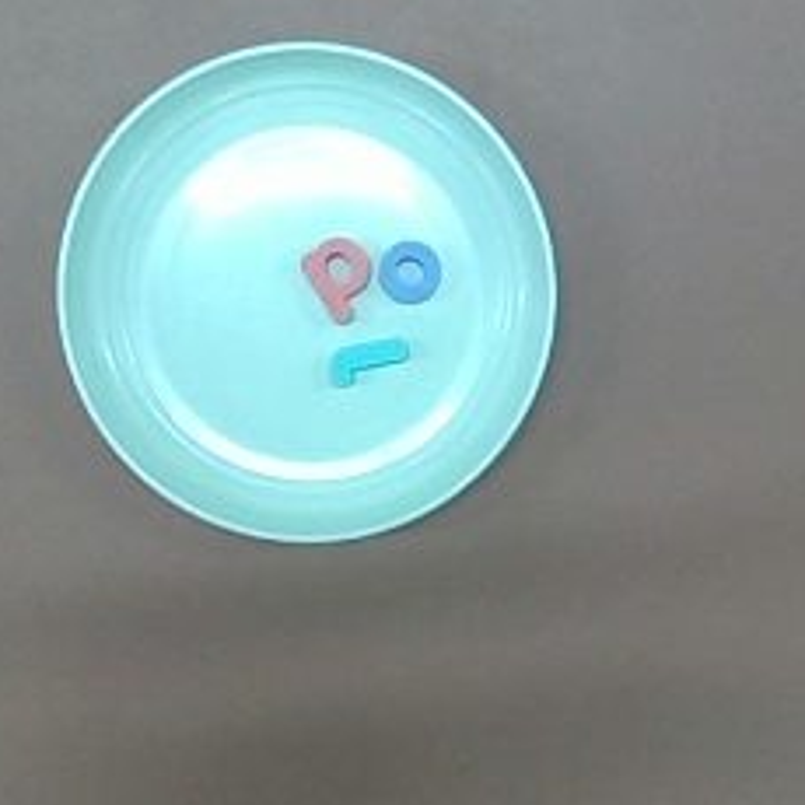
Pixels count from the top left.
round pale mint-green plate visible? (Y/N)
Y

